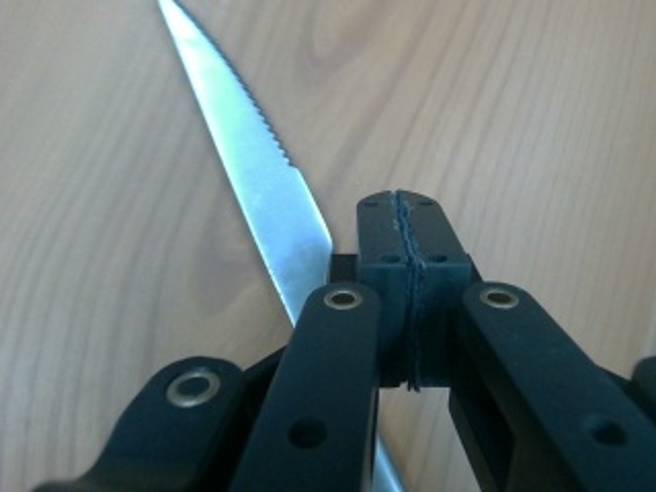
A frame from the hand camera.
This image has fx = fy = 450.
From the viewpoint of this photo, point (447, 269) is 8 cm away.
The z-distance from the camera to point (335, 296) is 8 cm.
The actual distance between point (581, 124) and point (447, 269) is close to 11 cm.
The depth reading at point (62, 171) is 14 cm.
